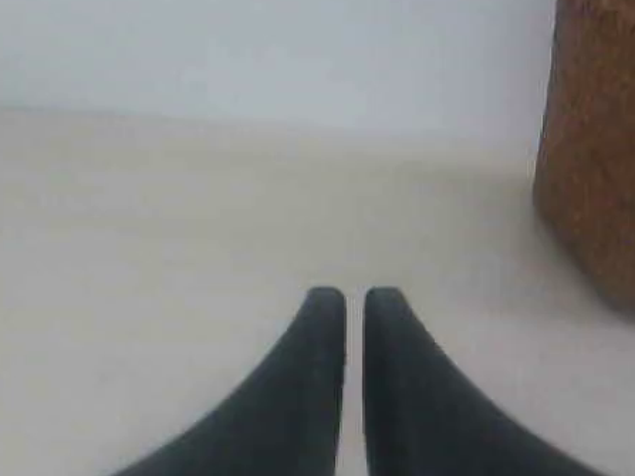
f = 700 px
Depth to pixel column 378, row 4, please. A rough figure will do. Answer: 0.61 meters
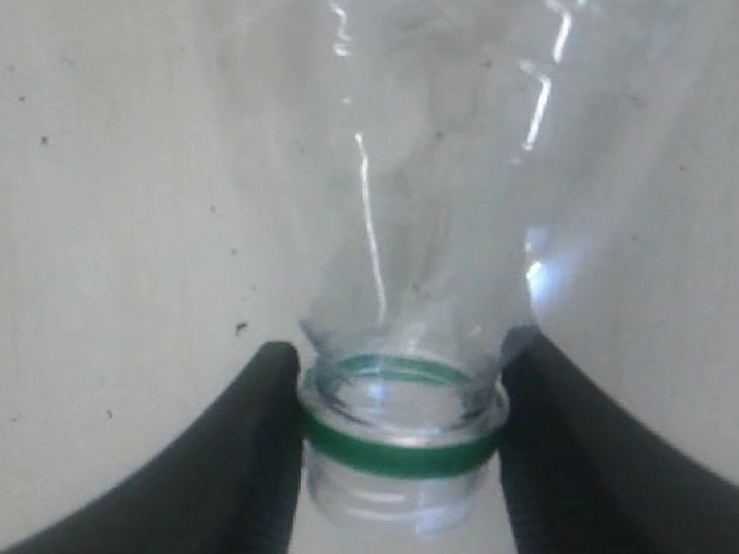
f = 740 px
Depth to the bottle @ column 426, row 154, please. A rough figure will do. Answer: 0.13 meters
